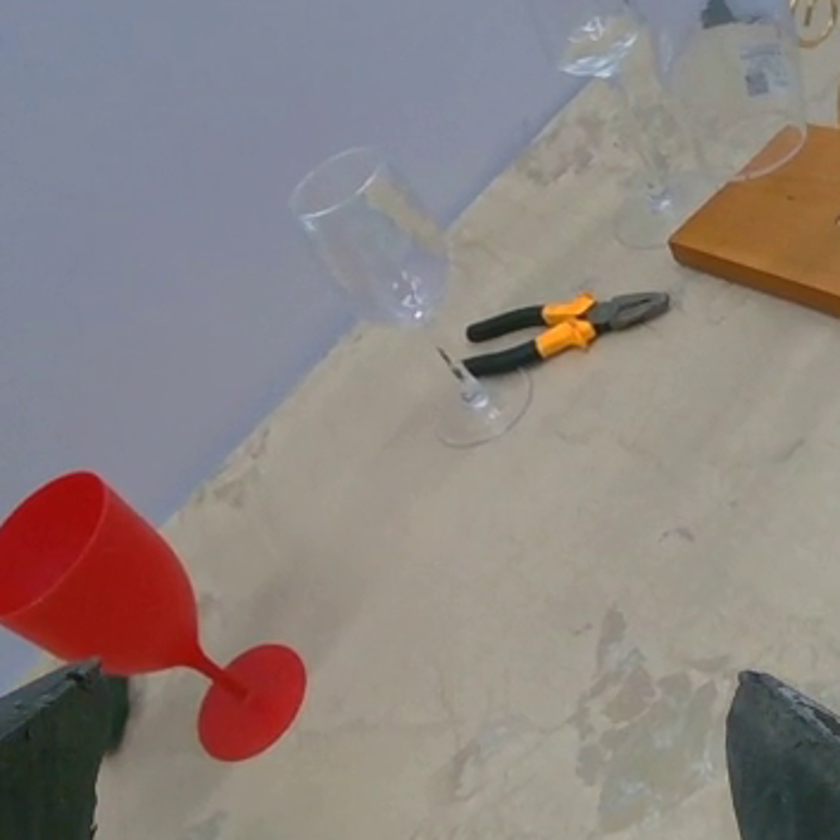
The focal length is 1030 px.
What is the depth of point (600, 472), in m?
0.575
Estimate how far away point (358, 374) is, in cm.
74.4
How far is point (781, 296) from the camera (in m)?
0.588
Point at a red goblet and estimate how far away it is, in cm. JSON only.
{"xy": [82, 581], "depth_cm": 45.8}
